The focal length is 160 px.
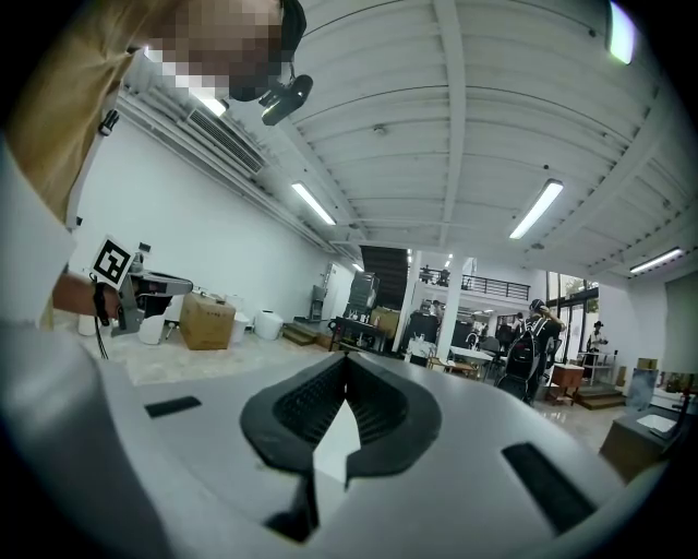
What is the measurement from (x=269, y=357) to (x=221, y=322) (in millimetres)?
893

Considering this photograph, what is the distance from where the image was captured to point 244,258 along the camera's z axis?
2815 millimetres

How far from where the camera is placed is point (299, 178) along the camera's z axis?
2.333 meters

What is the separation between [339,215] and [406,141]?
204.6 cm

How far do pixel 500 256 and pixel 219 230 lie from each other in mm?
5199

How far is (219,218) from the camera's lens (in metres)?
2.266

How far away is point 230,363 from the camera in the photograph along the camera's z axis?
5.438 ft

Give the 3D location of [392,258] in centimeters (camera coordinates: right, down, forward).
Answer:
(107.7, -38.1, 411.6)

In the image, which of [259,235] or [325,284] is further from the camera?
[325,284]

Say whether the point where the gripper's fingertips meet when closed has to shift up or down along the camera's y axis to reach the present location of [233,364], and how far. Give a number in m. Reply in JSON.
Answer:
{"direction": "down", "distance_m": 1.090}

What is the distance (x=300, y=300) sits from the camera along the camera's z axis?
14.365 ft

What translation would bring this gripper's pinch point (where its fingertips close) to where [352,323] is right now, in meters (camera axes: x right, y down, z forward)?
(0.061, 0.871, 2.824)

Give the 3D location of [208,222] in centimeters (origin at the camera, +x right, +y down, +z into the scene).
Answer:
(-226.3, -81.8, 210.9)

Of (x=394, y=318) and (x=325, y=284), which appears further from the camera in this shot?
(x=325, y=284)

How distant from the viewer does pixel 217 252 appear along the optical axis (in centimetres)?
233.5

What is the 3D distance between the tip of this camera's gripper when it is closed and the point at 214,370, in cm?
220.2

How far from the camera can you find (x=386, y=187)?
2160 millimetres

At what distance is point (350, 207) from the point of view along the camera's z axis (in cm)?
283.6

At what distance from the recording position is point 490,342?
2.821 metres

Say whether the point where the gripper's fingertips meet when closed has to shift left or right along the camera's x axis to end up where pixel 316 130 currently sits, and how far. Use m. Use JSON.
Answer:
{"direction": "left", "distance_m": 0.354}

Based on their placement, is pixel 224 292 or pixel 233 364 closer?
pixel 233 364

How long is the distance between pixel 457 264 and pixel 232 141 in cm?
409.5

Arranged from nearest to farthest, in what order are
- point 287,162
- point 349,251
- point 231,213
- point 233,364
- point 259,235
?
point 233,364 < point 287,162 < point 231,213 < point 259,235 < point 349,251

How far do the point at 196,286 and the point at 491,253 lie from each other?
5312mm

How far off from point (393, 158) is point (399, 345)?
323.7 centimetres

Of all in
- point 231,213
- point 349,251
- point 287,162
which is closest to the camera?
point 287,162

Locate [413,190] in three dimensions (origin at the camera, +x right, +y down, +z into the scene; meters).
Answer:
(0.885, -1.142, 2.059)
